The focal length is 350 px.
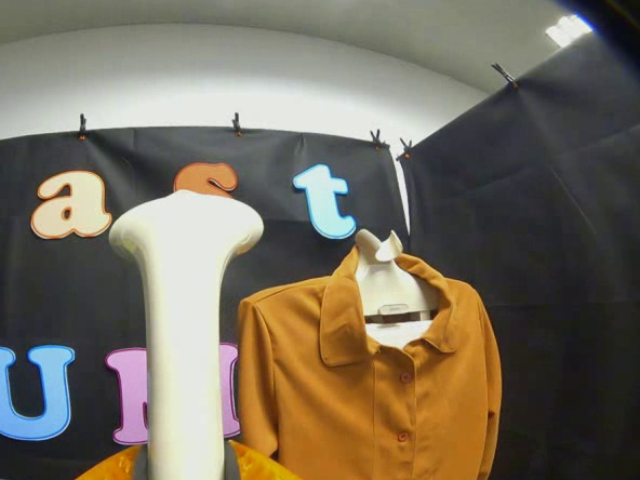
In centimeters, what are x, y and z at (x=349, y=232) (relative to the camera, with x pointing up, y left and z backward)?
(2.8, -10.0, -117.3)

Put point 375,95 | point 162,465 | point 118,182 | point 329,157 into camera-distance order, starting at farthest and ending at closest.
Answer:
point 375,95 → point 329,157 → point 118,182 → point 162,465

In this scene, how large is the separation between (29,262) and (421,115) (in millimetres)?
1781

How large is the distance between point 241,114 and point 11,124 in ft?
2.64

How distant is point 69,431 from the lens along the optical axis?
58.6 cm

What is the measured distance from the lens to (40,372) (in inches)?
23.69

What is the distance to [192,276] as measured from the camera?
5.45 inches

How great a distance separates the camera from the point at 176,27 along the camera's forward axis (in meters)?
1.28

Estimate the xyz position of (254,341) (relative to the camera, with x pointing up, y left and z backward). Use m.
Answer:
(-0.138, 0.075, -0.404)

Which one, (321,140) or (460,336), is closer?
(460,336)

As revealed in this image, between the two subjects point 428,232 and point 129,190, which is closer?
point 129,190

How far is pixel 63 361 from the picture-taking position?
2.110 ft

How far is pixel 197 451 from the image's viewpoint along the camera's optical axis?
9.4 centimetres

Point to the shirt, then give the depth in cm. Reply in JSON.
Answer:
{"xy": [371, 408], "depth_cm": 39.9}

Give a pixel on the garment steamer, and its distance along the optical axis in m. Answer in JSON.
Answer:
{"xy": [183, 363], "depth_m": 0.114}

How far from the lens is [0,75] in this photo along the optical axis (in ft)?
2.72

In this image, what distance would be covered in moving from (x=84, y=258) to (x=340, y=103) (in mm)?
1215

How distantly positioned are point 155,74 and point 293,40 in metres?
0.79

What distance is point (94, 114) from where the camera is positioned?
0.94m
